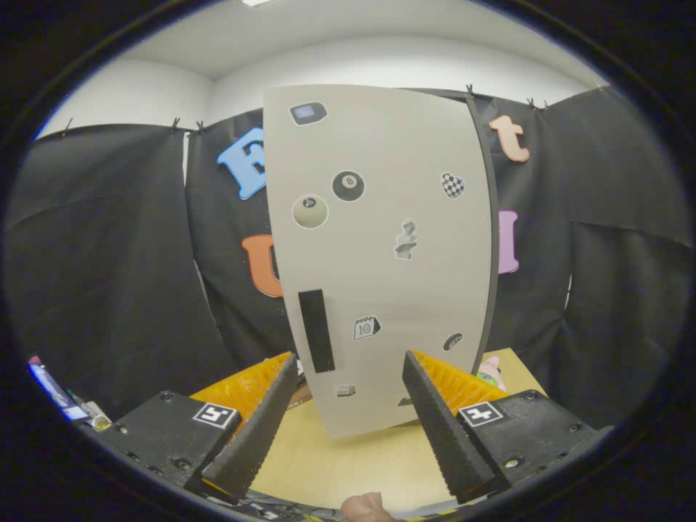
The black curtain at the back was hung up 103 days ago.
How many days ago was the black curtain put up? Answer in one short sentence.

The black curtain was put up 103 days ago.

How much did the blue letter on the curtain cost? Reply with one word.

Unknown

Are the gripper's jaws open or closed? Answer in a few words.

They are open.

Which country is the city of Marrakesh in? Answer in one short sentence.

Marrakesh is in Morocco.

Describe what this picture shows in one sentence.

A robot gripper with two jaws faces a tall pale panel covered in stickers, with black curtains and colourful letters behind it.

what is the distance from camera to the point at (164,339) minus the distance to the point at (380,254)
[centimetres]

38.3

